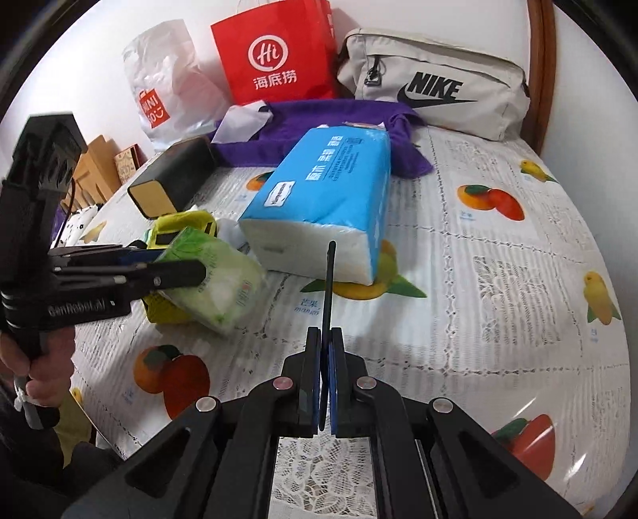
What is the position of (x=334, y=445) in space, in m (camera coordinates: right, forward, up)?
(0.006, 0.111, -0.096)

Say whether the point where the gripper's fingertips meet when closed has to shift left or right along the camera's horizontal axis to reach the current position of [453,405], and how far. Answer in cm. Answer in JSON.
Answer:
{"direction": "right", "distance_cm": 4.0}

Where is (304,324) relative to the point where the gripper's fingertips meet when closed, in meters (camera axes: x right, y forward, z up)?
(-0.014, 0.033, 0.001)

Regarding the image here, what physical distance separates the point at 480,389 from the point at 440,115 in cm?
41.6

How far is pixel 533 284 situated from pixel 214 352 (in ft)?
0.848

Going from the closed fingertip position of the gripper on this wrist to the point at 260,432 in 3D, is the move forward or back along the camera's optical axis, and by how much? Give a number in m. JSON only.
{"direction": "back", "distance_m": 0.075}

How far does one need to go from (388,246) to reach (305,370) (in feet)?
0.449

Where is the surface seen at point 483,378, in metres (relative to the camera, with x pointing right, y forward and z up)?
(0.100, 0.120, -0.067)

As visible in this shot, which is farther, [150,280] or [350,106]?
[350,106]

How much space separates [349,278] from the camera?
0.173m

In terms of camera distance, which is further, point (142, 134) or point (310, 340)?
point (142, 134)

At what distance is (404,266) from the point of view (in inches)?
7.11

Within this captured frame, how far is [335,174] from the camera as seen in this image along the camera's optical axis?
16.3 cm

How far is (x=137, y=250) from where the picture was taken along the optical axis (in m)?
0.146

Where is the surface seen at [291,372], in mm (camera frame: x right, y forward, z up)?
(-13, 87, -38)

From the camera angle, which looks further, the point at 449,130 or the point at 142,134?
the point at 142,134

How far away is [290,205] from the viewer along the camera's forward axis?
0.495 feet

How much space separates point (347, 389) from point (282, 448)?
7.8 centimetres

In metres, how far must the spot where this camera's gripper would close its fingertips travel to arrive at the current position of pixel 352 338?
0.029

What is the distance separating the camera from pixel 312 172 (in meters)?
0.168

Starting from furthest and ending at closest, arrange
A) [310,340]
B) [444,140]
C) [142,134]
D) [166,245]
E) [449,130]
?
[142,134]
[449,130]
[444,140]
[166,245]
[310,340]

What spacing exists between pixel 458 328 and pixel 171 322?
217mm

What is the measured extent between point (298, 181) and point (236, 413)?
0.146 m

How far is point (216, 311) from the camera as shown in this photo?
15.6cm

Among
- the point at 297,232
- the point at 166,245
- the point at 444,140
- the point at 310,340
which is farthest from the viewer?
the point at 444,140

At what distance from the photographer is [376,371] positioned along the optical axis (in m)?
0.137

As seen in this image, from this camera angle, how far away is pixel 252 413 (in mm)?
62
